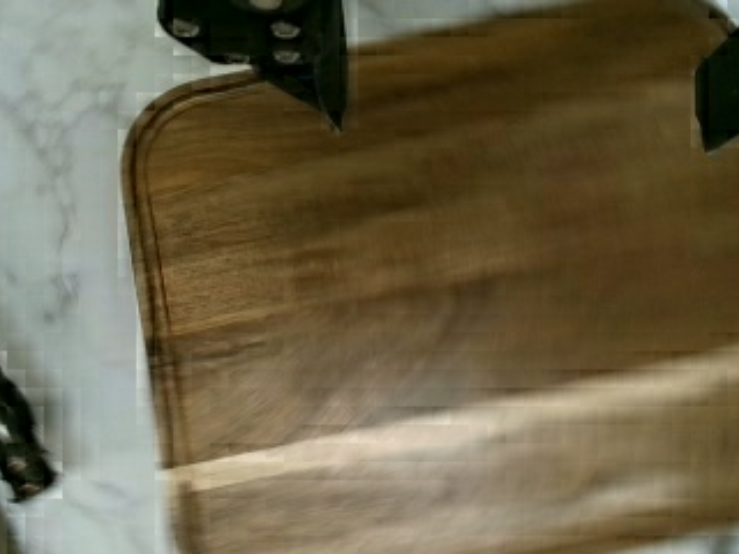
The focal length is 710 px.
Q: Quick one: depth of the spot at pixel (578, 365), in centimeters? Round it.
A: 41 centimeters.
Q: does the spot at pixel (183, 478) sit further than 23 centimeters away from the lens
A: Yes.
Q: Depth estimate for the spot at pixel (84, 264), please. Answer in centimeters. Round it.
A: 43 centimeters.
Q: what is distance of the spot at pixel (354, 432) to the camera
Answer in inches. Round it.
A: 16 inches.
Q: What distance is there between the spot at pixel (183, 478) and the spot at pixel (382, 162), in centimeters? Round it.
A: 21 centimeters.
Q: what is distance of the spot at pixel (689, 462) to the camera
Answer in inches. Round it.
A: 16 inches.
